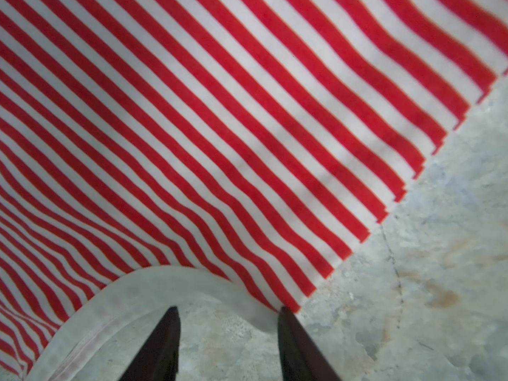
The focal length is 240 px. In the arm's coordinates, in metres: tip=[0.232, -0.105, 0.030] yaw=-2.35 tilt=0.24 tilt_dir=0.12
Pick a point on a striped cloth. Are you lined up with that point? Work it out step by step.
Striped cloth: at (200, 116)
Going straight down, the gripper lands at: (234, 278)
Error right in the picture ≈ -0.016 m
Error up in the picture ≈ 0.072 m
Picture right, in the arm's axes = (cos(yaw), sin(yaw)) = (cos(-2.35), sin(-2.35)) = (-0.703, -0.711)
Picture up, in the arm's axes = (-sin(yaw), cos(yaw)) = (0.711, -0.703)
Move = error right × picture right + error up × picture up = -0.016 × (-0.703, -0.711) + 0.072 × (0.711, -0.703) = (0.062, -0.039) m
Goal = tip + move = (0.232, -0.105) + (0.062, -0.039) = (0.294, -0.144) m
Distance to move = √(0.062² + (-0.039)²) = 0.073 m
Lined up (within 0.02 m)? 0.073 ≥ 0.02, so no
